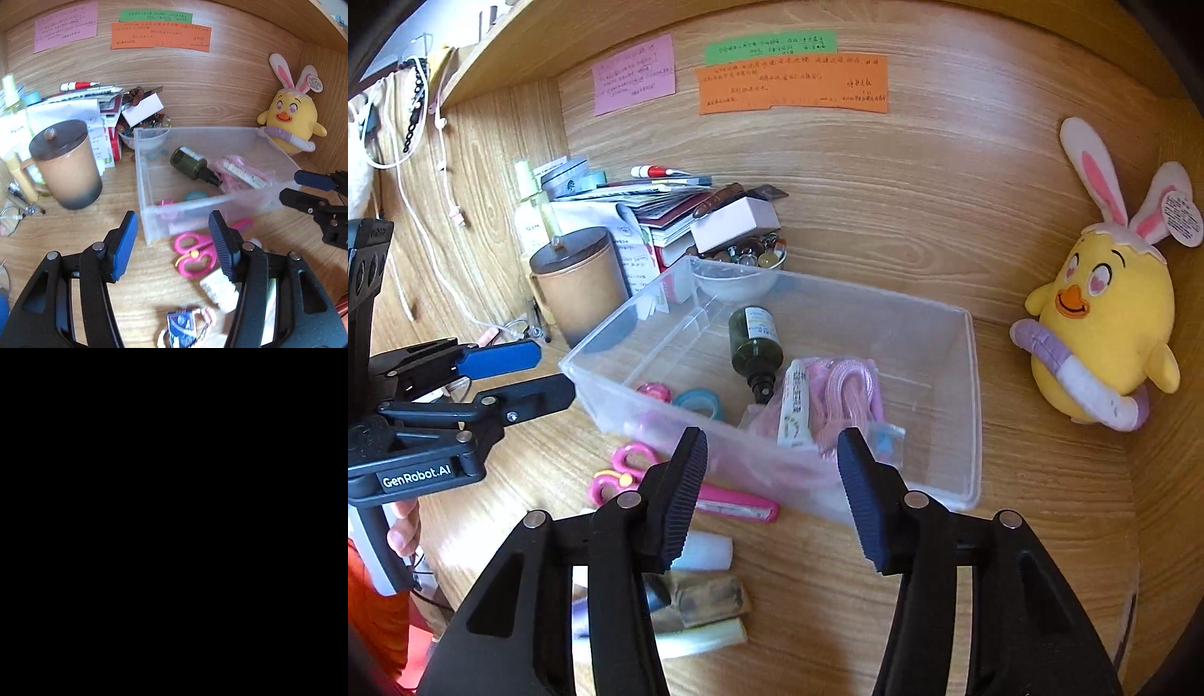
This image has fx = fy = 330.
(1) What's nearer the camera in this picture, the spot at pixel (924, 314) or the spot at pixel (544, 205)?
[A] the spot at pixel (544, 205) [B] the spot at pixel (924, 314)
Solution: B
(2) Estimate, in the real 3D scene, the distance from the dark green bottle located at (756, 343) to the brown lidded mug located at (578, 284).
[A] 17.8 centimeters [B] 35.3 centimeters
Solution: A
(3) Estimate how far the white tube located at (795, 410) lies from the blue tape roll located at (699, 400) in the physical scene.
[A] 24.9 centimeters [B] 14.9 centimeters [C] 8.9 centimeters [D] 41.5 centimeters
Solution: C
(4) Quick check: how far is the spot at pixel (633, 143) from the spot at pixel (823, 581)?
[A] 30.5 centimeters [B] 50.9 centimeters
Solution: B
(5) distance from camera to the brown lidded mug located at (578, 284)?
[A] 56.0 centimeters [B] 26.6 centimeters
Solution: B
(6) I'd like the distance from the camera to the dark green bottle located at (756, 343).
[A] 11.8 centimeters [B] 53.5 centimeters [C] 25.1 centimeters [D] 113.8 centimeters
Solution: C
